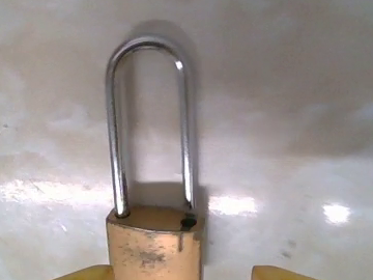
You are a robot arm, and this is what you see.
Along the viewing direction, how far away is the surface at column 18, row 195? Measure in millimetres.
138 mm from the camera.

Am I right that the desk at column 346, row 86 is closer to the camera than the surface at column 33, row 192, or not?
Yes

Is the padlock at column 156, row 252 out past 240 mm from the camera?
No

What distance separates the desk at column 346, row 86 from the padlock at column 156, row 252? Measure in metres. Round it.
~0.07 m

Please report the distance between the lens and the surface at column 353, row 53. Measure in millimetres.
Close to 107 mm.

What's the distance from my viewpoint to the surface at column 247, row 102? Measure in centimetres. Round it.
The camera is 12 cm from the surface at column 247, row 102.

